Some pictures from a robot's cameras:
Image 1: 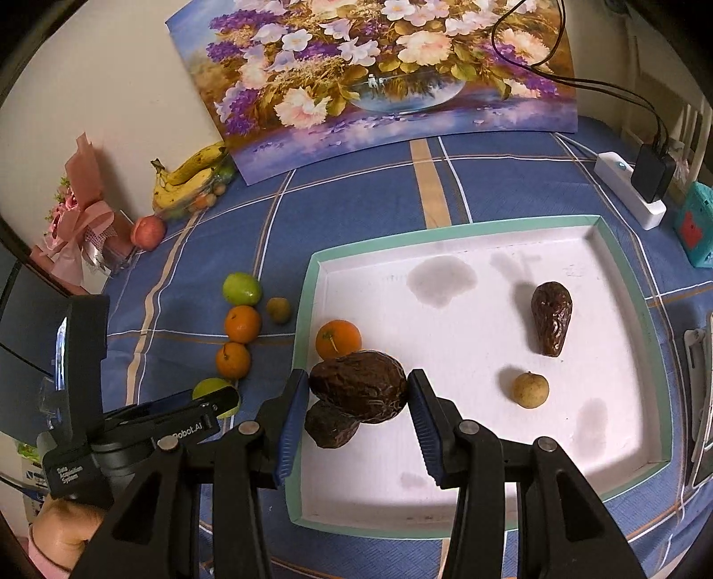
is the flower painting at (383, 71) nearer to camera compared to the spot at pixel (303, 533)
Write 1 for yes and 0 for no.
0
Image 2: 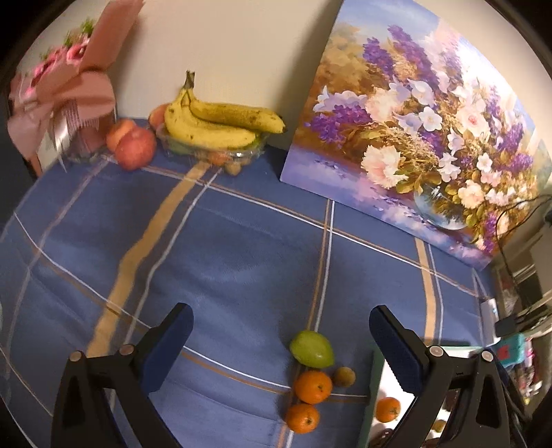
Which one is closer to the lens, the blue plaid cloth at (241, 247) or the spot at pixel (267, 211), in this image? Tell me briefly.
Should be the blue plaid cloth at (241, 247).
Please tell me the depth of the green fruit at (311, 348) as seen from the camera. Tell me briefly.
Depth: 19.0 cm.
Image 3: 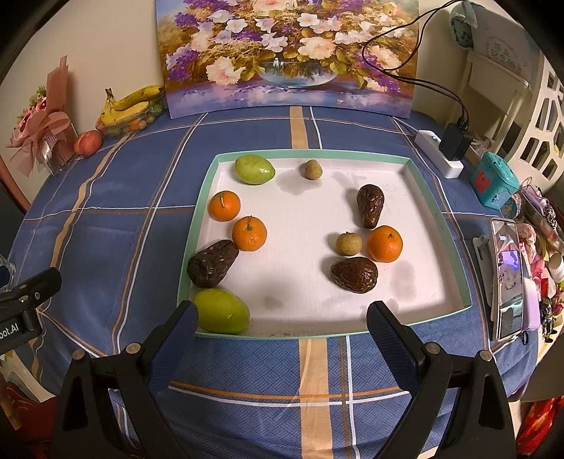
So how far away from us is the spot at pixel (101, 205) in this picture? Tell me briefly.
27.7 cm, roughly.
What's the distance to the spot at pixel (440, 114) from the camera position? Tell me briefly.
I'd say 43.5 cm.
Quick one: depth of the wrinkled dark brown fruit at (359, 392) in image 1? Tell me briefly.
Estimated at 10.5 cm.
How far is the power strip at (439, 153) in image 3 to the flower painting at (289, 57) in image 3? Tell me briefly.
Close to 35.5 cm.
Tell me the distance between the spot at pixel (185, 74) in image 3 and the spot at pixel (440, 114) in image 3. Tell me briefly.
Best guess: 70.2 cm.
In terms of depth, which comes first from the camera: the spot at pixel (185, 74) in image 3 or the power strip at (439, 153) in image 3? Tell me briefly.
The power strip at (439, 153) in image 3 is closer.
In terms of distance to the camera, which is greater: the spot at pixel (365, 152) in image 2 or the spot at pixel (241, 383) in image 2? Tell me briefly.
The more distant is the spot at pixel (365, 152) in image 2.
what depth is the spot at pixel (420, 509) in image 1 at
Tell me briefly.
Around 14.7 cm.
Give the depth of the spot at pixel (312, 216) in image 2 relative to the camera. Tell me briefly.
Maybe 32.0 cm.
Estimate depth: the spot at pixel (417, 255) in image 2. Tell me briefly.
That's 33.8 cm.
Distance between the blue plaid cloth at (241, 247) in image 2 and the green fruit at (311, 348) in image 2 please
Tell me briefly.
Just about 14.6 cm.
